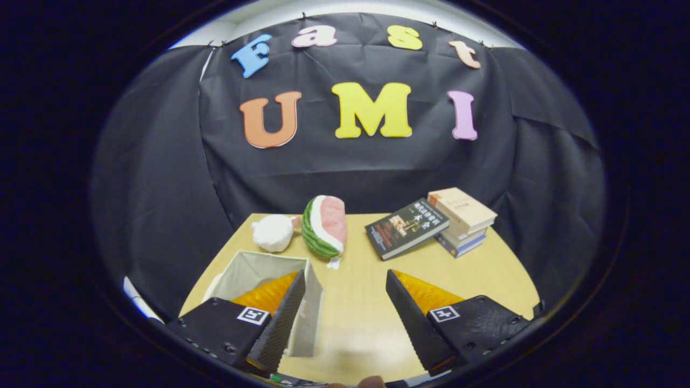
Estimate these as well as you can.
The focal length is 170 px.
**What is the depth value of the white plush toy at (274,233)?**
51.4cm

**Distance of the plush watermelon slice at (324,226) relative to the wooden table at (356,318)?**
31.6cm

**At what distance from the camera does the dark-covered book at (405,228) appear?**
54.7cm

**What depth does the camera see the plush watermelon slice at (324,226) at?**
51.3cm

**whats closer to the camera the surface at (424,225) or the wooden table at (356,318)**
the wooden table at (356,318)

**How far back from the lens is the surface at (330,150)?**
75.9cm

